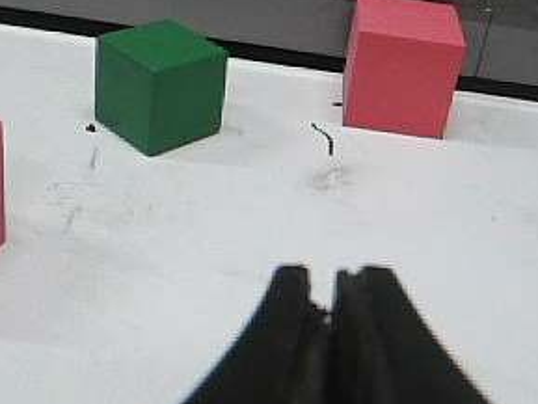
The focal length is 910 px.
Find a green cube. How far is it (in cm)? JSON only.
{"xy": [159, 73], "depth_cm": 44.1}
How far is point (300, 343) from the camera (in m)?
0.10
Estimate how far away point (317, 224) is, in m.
0.43
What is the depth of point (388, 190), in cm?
47.0
